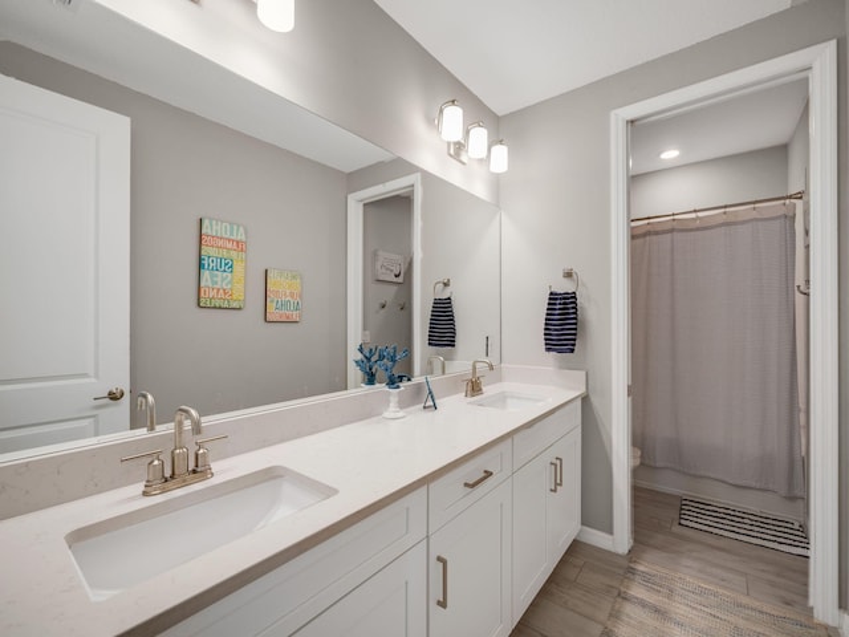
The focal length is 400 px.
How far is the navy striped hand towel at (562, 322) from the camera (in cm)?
215.2
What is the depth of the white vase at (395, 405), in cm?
157.0
